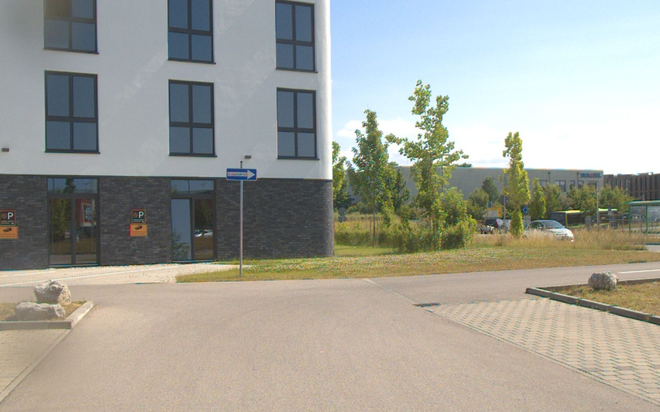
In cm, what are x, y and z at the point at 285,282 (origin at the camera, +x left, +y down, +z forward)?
(109, 179, 1834)

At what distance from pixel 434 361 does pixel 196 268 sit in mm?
16008

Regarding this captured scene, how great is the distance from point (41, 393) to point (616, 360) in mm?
6097

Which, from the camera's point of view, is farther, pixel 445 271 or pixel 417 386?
pixel 445 271

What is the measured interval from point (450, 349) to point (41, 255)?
18166 mm

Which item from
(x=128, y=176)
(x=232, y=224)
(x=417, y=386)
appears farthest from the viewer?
(x=232, y=224)

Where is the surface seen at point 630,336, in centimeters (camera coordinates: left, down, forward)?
(-400, 166, 1007)

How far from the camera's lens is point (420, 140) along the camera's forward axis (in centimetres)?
3196

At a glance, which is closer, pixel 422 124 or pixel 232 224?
pixel 232 224

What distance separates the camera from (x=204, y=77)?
26.6 metres

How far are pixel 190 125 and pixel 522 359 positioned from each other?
19.7 meters

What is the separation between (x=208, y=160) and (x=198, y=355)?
729 inches

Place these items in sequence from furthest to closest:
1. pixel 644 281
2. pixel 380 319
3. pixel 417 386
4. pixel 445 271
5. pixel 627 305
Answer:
pixel 445 271 > pixel 644 281 > pixel 627 305 > pixel 380 319 > pixel 417 386

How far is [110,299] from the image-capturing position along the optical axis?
575 inches

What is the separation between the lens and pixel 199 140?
88.3ft

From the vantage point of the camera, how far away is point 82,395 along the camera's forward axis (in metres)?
6.58

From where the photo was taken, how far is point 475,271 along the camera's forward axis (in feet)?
67.0

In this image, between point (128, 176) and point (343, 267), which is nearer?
point (343, 267)

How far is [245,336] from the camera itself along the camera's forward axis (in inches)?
398

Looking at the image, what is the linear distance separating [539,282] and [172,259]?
13501 millimetres

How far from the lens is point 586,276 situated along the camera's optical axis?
18.3 m

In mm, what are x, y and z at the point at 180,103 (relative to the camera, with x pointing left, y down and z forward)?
(5317, -3484, 26558)

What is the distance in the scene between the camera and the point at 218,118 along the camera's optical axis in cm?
2684
